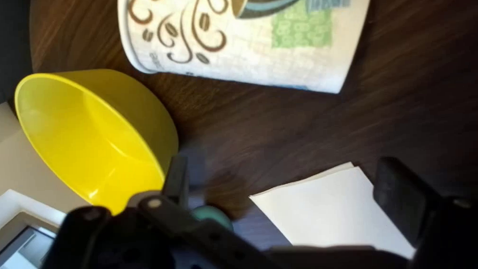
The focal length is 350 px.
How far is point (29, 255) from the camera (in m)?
1.411
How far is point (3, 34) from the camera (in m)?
1.191
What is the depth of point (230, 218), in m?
0.408
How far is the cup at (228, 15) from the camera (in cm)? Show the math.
Actual size: about 11.9 cm
Endpoints: (118, 4), (361, 30)
Apparent size = sqrt((361 - 118)^2 + (30 - 4)^2) = 244 px
Depth = focal length * actual size / apparent size = 350 * 11.9 / 244 = 17.1 cm
